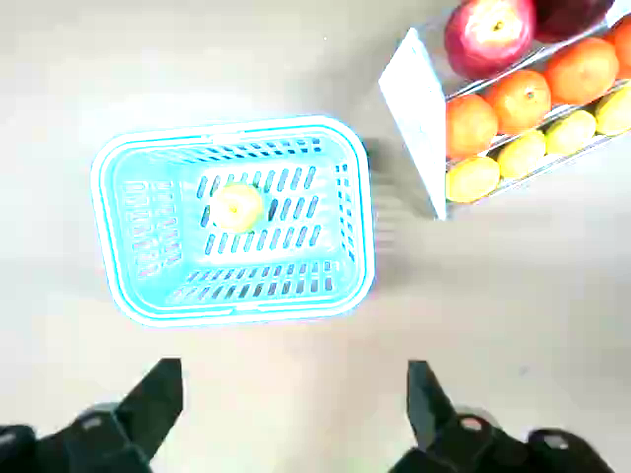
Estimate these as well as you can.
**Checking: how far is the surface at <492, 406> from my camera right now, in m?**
Looks like 0.677m.

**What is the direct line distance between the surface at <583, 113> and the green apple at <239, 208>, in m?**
They're about 0.520m apart.

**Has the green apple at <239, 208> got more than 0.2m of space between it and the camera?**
yes

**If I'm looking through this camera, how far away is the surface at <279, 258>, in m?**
Depth: 0.633m.

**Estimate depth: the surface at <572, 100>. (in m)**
Roughly 0.458m from the viewpoint.

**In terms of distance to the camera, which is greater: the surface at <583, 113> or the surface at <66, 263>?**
Farther: the surface at <66, 263>

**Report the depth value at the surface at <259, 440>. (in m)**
About 0.696m from the camera.

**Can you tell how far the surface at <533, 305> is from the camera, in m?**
Estimated at 0.645m.

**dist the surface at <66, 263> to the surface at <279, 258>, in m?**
Roughly 0.364m in a straight line.

